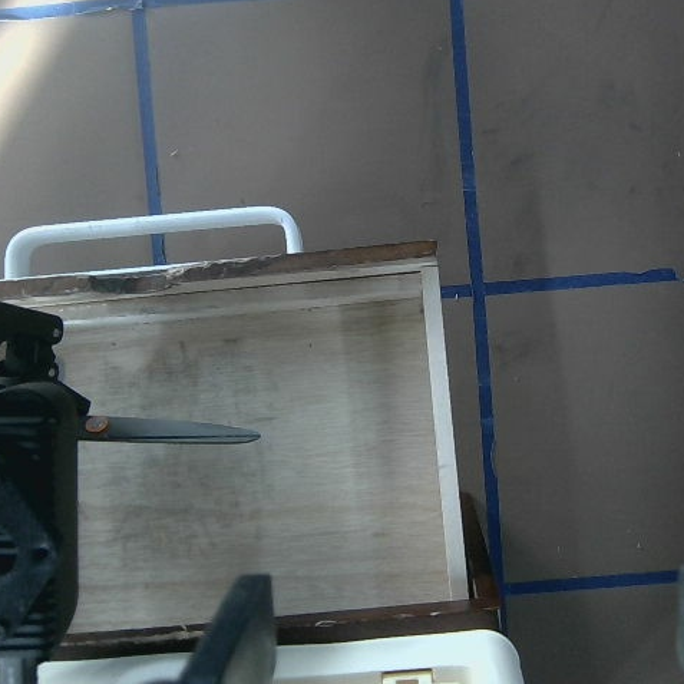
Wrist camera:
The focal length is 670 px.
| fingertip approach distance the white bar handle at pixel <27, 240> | 21.5 cm. |
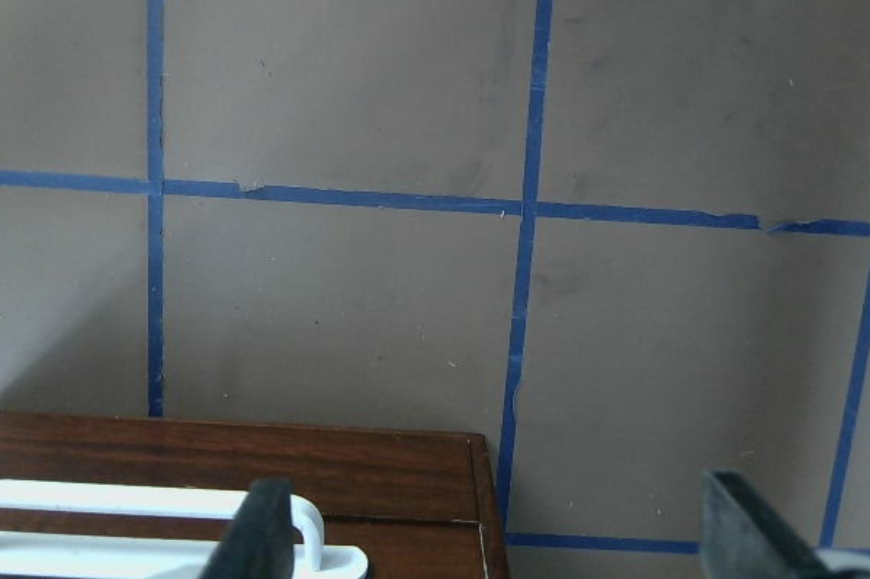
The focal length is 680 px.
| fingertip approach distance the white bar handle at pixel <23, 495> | 13.0 cm. |
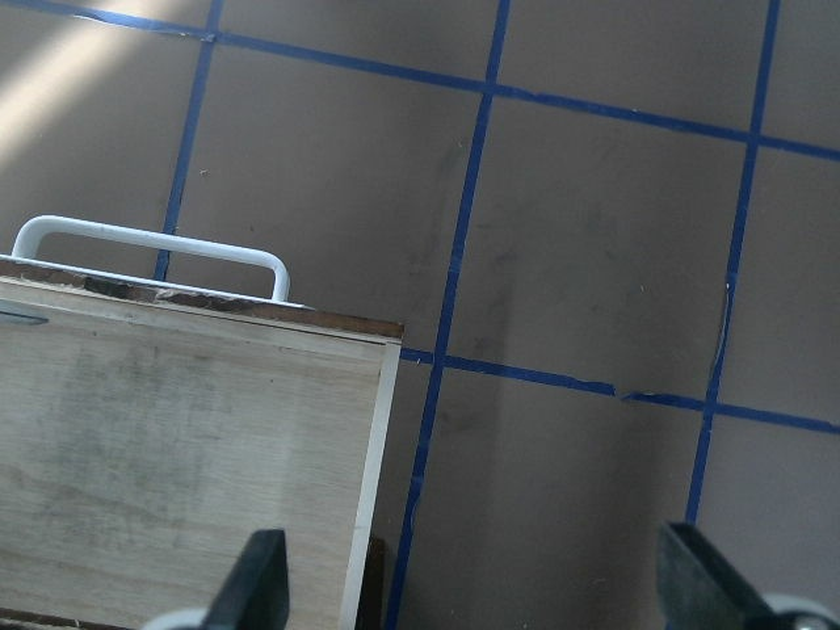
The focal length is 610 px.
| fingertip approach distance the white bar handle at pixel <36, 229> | 21.2 cm. |
